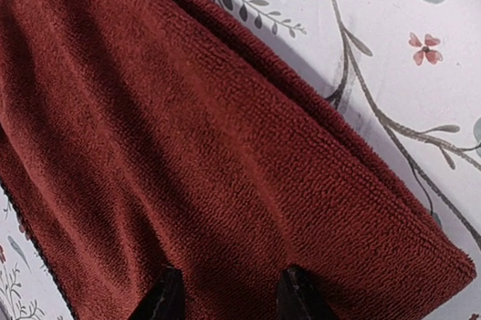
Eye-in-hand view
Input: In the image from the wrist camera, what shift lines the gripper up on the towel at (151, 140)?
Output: Left: 0.027 m, up: 0.037 m.
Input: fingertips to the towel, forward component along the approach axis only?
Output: 0.029 m.
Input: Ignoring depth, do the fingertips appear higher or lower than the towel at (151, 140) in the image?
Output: Lower.
